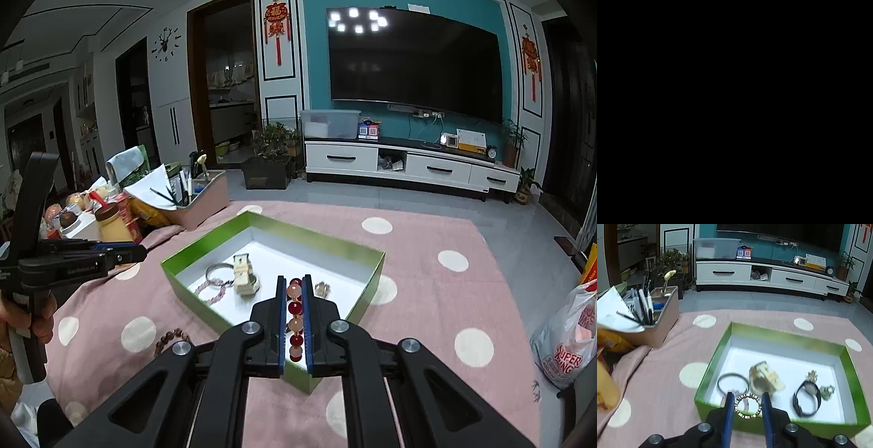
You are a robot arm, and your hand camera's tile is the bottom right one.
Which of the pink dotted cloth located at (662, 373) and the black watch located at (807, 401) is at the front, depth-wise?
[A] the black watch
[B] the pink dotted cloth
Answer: [A]
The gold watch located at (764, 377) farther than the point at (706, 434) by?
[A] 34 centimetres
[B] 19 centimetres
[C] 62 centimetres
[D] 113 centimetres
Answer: [B]
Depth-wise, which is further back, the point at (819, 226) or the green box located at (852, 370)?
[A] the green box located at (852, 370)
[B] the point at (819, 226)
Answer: [B]
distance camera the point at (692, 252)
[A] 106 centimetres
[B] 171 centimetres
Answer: [B]
